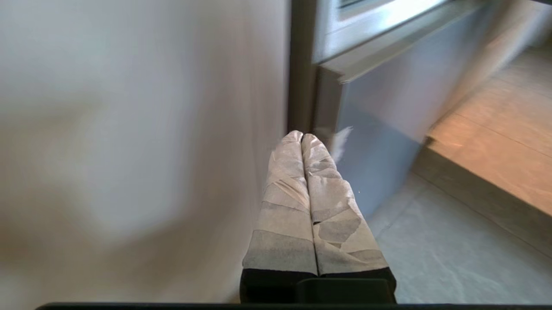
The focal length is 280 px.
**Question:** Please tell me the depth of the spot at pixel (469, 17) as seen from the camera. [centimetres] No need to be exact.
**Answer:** About 63 cm

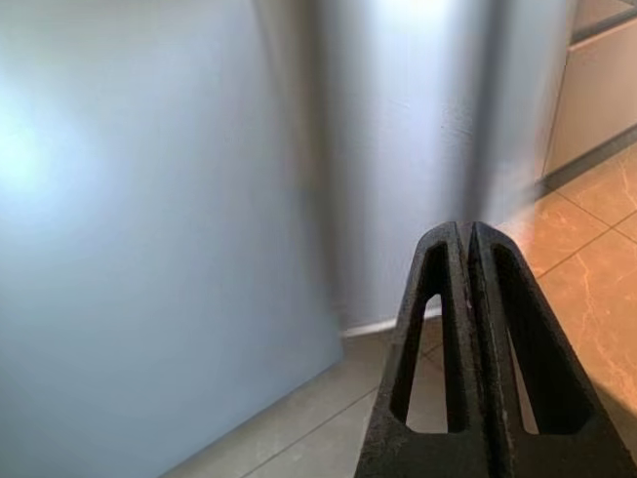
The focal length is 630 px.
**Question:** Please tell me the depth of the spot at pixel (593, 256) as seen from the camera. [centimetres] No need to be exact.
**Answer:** About 135 cm

